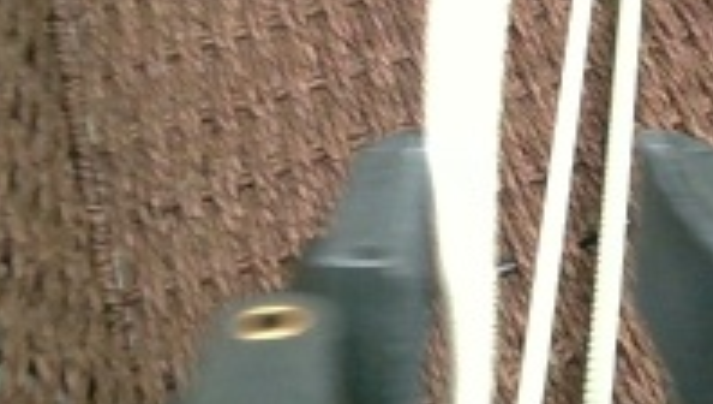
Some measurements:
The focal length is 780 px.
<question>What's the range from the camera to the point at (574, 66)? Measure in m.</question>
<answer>Approximately 0.24 m</answer>
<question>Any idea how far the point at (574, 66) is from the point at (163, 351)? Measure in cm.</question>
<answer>Approximately 14 cm</answer>
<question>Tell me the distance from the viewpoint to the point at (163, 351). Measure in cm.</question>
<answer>Approximately 21 cm</answer>
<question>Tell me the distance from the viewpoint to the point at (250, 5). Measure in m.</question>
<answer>Approximately 0.26 m</answer>
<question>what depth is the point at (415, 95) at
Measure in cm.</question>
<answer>Approximately 24 cm</answer>
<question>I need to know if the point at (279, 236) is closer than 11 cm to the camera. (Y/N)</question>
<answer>N</answer>
